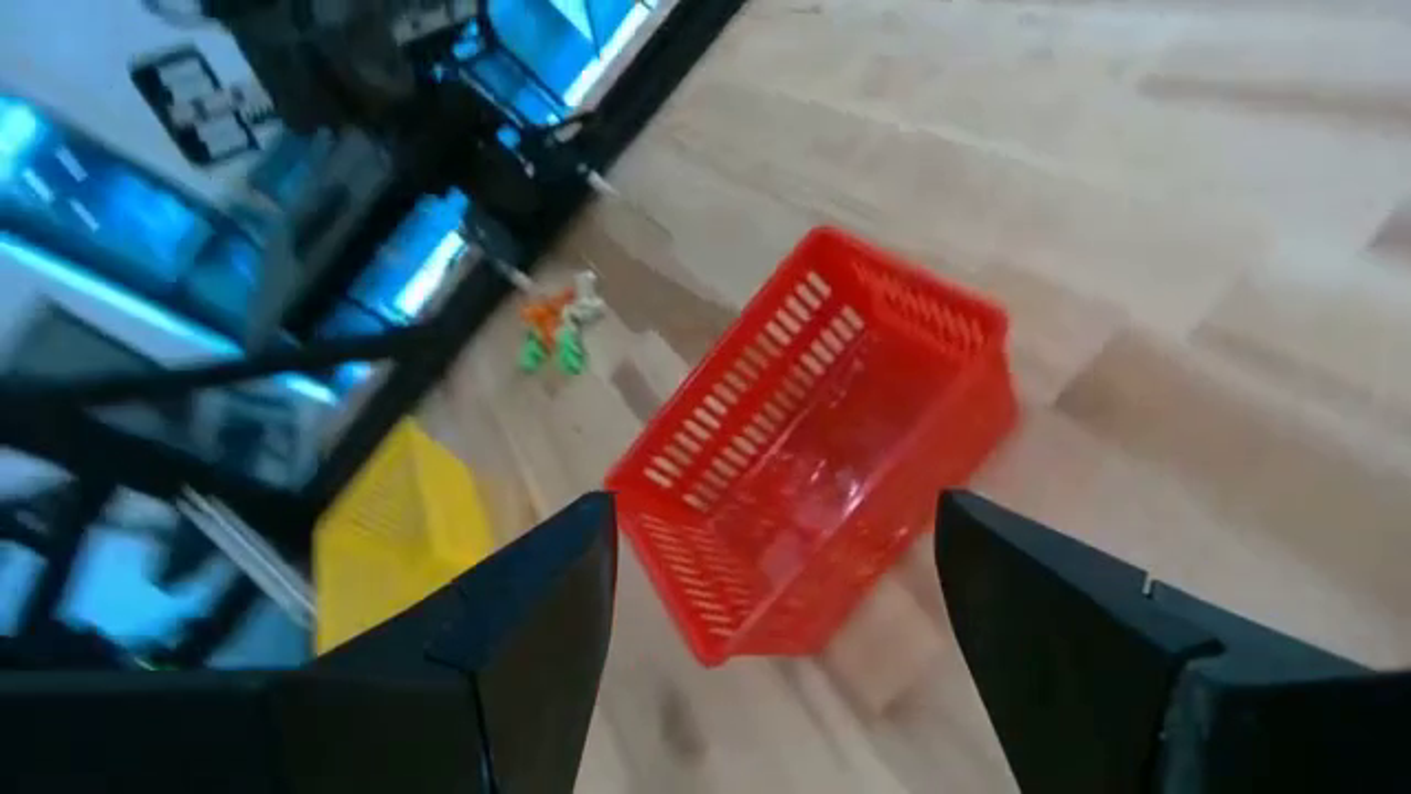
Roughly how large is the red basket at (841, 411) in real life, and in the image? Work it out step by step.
Physical size ≈ 15.1 cm
Edge pixels: (672, 613), (947, 285)
Size in pixels = sqrt((947 - 672)^2 + (613 - 285)^2) = 428 px
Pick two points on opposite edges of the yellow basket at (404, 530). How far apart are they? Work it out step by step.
Physical size ≈ 12.1 cm
Edge pixels: (316, 571), (468, 473)
Size in pixels = sqrt((468 - 316)^2 + (571 - 473)^2) = 181 px
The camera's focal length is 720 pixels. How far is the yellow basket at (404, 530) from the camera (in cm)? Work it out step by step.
Distance from the camera = focal length * physical size / size in pixels = 720 * 12.1 / 181 = 48.1 cm
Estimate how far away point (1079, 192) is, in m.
0.301
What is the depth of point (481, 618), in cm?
6.6
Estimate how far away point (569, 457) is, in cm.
44.9
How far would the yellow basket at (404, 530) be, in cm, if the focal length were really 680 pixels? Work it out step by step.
Distance from the camera = focal length * physical size / size in pixels = 680 * 12.1 / 181 = 45.5 cm
